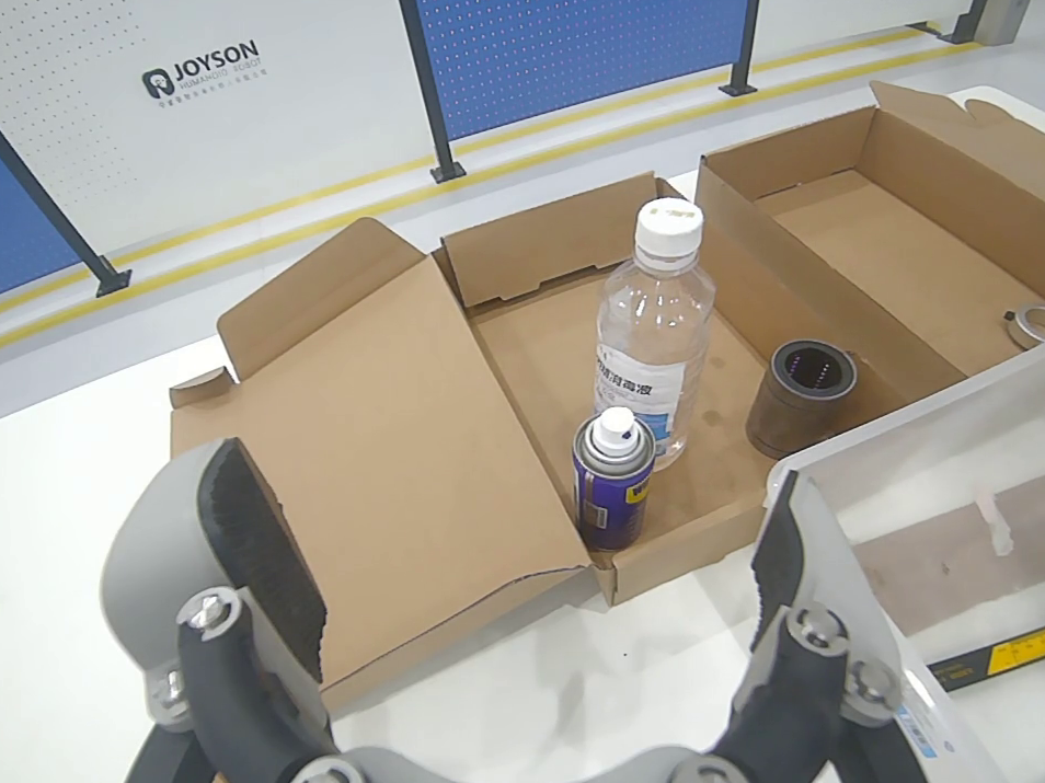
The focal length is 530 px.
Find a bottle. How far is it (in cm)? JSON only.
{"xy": [654, 329], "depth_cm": 26.9}
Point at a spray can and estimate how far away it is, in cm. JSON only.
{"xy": [611, 482], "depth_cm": 27.2}
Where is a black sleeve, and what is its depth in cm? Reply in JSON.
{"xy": [803, 392], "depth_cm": 31.3}
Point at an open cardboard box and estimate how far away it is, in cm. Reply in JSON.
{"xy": [399, 460], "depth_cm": 34.9}
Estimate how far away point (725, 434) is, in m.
0.383
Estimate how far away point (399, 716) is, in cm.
30.2
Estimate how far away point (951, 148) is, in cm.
45.4
